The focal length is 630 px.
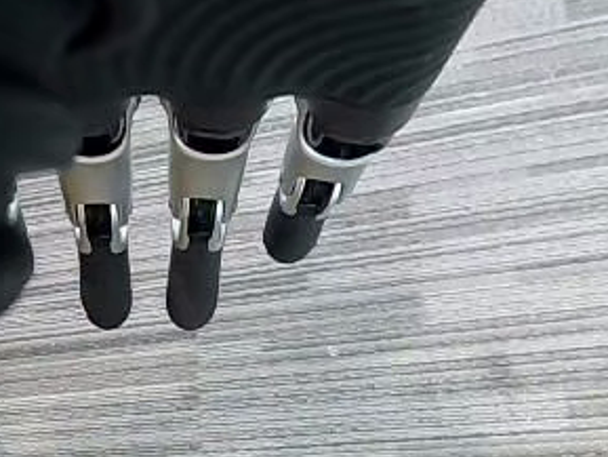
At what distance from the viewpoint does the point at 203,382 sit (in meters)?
0.568

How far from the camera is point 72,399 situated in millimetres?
568

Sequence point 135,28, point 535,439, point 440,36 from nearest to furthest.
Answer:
point 135,28, point 440,36, point 535,439

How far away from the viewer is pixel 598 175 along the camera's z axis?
2.029 ft

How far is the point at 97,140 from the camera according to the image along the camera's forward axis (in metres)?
0.110

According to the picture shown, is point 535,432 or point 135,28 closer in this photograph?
point 135,28

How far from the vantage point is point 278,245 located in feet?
0.596

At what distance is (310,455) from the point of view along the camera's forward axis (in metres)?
0.538

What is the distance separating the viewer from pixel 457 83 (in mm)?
665

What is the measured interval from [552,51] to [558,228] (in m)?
0.169

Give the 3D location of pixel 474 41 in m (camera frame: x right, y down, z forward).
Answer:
(0.149, -0.166, 0.681)

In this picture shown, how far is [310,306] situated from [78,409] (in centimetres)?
24.0

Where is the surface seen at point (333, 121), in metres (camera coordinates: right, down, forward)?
(0.004, -0.017, 0.113)

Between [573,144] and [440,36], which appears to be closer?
[440,36]

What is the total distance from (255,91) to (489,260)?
543 mm

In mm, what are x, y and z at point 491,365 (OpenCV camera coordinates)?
(151, 115, 561)

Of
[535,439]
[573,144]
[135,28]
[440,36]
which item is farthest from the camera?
[573,144]

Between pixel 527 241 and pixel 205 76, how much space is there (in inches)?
22.17

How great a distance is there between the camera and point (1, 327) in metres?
0.603

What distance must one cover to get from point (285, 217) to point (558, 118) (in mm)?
530

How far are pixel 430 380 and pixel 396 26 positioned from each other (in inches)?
20.19

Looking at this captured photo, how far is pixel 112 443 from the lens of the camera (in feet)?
1.803

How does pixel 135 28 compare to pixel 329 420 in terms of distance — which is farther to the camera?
pixel 329 420
